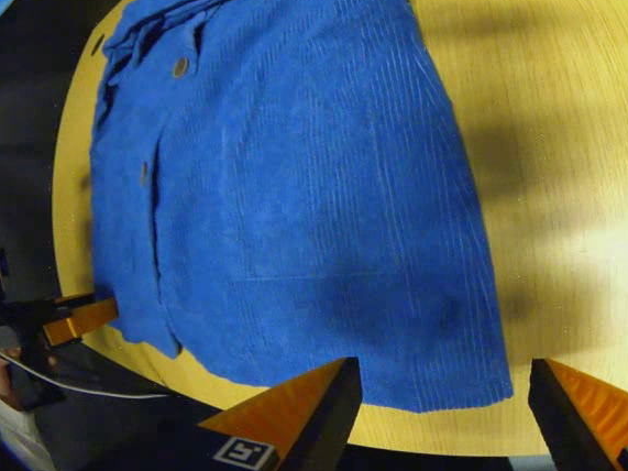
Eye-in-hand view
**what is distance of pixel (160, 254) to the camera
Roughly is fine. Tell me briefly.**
Seen from the camera, pixel (160, 254) lies at a depth of 28 centimetres.

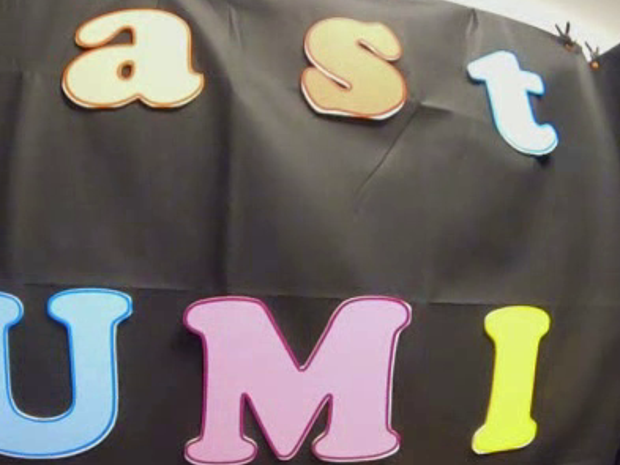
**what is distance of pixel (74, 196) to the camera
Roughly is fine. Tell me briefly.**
Seen from the camera, pixel (74, 196) lies at a depth of 74 centimetres.

